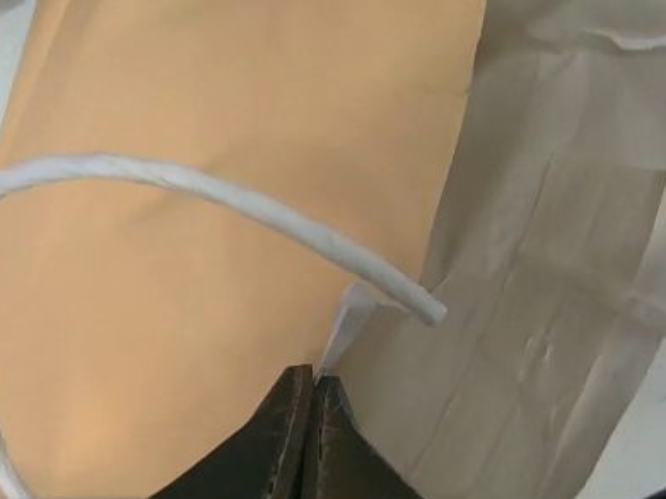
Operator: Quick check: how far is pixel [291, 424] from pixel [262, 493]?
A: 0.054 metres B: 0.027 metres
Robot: B
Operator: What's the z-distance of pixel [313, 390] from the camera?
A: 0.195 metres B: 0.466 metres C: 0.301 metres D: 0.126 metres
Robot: D
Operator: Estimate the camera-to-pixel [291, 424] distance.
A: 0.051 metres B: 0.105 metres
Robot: B
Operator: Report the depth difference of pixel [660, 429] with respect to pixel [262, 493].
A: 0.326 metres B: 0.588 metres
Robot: A
